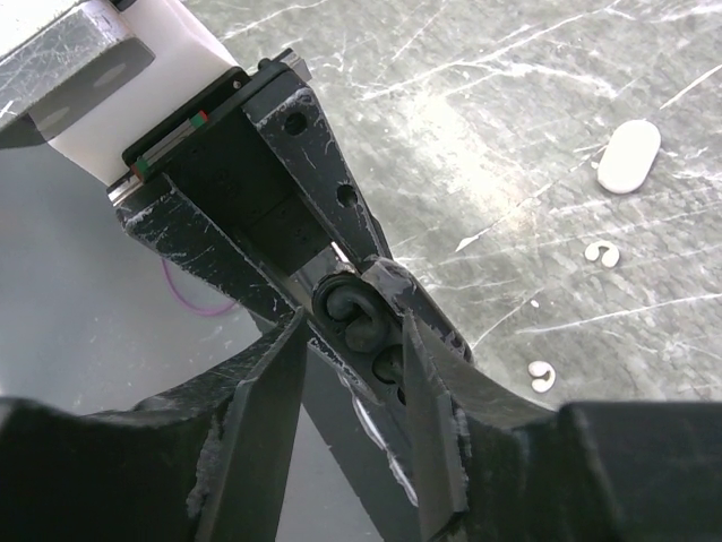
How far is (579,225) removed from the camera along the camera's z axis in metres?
0.413

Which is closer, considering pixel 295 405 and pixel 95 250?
pixel 295 405

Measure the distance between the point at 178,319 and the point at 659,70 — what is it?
1.844 ft

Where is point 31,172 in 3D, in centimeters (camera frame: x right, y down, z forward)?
(-45.4, -13.6, 61.4)

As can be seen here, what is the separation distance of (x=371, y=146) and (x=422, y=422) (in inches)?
16.25

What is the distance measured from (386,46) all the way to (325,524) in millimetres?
509

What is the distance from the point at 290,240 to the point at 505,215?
30.8 centimetres

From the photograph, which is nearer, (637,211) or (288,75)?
(288,75)

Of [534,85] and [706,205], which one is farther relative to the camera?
[534,85]

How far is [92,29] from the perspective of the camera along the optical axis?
9.3 centimetres

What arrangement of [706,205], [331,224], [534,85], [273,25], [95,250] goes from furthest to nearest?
[95,250], [273,25], [534,85], [706,205], [331,224]

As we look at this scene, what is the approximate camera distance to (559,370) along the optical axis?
40.6 centimetres

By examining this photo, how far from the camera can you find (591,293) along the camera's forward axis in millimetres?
405

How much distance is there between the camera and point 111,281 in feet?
1.826

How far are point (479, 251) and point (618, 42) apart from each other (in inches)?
9.46

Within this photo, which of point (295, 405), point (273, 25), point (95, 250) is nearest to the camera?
point (295, 405)

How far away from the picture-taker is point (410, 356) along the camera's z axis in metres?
0.131

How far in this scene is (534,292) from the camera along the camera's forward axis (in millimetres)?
419

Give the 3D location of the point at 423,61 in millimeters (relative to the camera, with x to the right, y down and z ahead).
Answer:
(67, -223, 470)

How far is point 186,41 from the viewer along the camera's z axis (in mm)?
130

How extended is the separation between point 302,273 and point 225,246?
0.042 metres

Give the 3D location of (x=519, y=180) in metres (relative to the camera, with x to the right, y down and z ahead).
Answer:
(0.156, -0.089, 0.432)

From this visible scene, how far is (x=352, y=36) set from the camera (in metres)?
0.497
